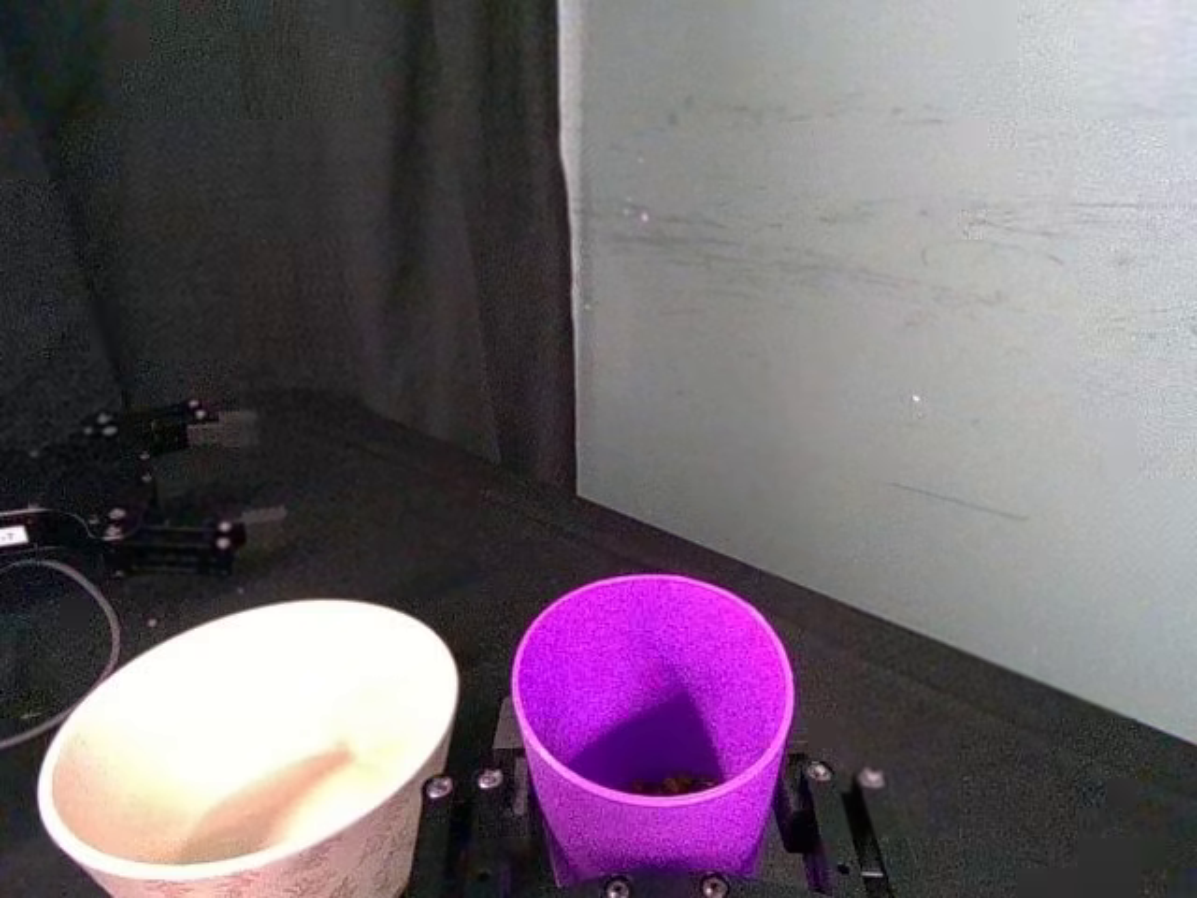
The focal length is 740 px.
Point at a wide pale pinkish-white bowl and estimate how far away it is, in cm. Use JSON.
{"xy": [251, 758], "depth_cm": 31.3}
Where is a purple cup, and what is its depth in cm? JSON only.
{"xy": [649, 678], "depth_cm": 16.5}
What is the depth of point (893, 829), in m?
0.130
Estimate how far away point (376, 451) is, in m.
0.676
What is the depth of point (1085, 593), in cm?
63.6
